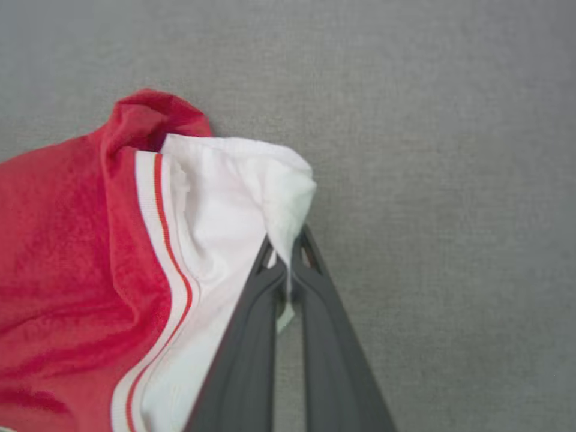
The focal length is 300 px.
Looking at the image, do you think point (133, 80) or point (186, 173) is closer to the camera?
point (186, 173)

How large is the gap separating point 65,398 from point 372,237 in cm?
21.6

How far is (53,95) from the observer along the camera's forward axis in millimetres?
247

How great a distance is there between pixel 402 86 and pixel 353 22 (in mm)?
77

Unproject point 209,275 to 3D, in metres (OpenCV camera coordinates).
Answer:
(-0.046, 0.034, 0.168)

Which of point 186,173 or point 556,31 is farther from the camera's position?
point 556,31

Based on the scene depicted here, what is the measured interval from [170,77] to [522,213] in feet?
0.949

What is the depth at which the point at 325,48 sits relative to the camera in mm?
243

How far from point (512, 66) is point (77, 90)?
1.212 feet

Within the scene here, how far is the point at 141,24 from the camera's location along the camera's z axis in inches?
10.39

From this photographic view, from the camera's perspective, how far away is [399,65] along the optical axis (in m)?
0.236

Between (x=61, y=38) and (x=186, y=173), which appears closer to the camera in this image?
(x=186, y=173)

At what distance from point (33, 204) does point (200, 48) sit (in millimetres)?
178

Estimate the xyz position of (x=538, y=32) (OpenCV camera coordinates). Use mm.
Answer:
(222, -162, 247)

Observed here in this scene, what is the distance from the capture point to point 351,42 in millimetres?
244

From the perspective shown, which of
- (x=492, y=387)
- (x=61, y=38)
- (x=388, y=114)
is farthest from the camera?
(x=61, y=38)

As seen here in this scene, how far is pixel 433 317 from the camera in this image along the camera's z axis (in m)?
0.186

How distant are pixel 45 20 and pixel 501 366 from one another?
492mm

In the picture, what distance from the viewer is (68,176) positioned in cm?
19.0

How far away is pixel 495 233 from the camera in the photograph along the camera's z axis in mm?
198

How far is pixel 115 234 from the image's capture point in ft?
0.586

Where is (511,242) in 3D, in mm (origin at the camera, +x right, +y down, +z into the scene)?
(151, 18, 196)

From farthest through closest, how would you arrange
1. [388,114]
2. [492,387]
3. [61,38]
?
[61,38] > [388,114] > [492,387]
